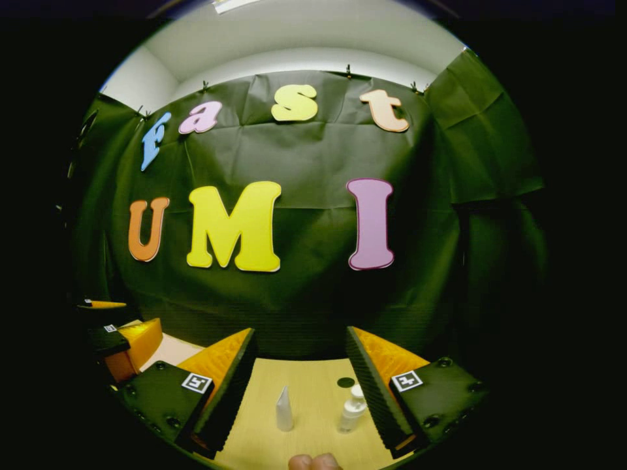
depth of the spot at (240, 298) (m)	0.682
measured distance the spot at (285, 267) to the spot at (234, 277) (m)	0.184
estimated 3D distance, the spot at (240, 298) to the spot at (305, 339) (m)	0.294
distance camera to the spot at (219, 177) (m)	0.724
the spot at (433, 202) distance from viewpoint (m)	0.767
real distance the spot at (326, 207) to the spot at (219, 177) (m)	0.416
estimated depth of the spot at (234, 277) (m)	0.689
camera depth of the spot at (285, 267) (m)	0.681
